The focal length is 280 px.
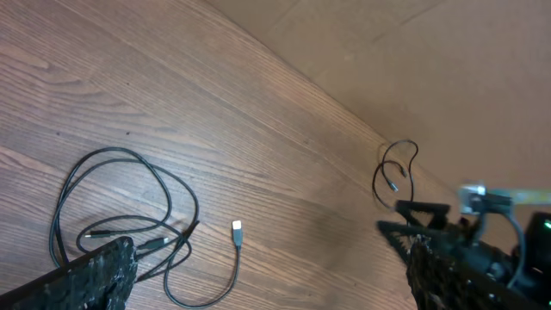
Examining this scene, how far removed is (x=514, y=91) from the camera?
510 millimetres

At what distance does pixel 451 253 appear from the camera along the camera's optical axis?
34.0cm

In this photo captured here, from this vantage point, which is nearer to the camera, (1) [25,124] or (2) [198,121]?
(1) [25,124]

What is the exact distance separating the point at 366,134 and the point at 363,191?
14.9 centimetres

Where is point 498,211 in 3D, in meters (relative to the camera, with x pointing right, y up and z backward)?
(0.268, -0.068, -0.335)

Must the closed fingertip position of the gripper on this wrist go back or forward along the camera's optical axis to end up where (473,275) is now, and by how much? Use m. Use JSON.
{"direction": "back", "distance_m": 0.026}

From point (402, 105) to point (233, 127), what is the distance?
0.388 meters

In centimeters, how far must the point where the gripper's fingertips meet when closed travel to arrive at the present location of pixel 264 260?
44.7

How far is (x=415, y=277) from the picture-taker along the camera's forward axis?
92mm

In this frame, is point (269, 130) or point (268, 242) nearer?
point (268, 242)

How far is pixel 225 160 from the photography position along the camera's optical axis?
0.499 metres

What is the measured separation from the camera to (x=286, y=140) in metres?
0.581

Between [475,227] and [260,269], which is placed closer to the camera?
[475,227]

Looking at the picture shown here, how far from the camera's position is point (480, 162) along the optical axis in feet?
2.428

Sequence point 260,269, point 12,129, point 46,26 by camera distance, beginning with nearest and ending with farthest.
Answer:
1. point 12,129
2. point 46,26
3. point 260,269

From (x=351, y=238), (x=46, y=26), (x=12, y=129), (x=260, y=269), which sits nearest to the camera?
(x=12, y=129)

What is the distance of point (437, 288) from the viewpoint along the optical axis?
0.080 m

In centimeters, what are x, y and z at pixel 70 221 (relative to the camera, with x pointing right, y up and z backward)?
(-27.0, -8.7, -36.3)

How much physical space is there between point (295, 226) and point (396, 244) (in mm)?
227

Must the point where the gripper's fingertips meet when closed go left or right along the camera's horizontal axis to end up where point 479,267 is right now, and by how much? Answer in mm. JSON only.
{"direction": "right", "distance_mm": 256}

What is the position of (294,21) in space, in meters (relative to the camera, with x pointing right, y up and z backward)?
(0.034, 0.247, -0.516)

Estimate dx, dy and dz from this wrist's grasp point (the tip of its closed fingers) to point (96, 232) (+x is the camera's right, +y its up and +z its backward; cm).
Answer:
(-24.1, -7.1, -27.9)

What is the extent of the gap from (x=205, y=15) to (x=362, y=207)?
540 millimetres

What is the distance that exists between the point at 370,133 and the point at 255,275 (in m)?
0.466

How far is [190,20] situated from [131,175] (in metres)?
0.293

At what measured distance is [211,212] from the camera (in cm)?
47.0

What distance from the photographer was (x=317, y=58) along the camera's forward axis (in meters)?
0.582
